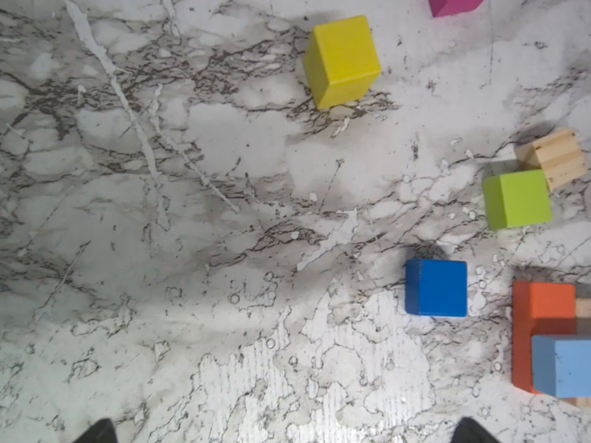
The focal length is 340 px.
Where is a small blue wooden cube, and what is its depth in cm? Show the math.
Location: (433, 279)
Edges: (406, 286), (466, 289)
Apparent span = √((466 - 406)² + (289 - 286)²) = 60 px
Actual span ≈ 3.3 cm
Depth = focal length · actual span / apparent span = 340 · 3.3 / 60 = 18.7 cm
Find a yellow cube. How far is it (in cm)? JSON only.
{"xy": [341, 61], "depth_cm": 17.8}
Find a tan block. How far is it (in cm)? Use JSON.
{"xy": [552, 155], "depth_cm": 20.9}
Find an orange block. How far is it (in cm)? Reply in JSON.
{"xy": [542, 300], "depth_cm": 20.1}
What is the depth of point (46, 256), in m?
0.18
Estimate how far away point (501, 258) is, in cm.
21.6
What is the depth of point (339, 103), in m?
0.20
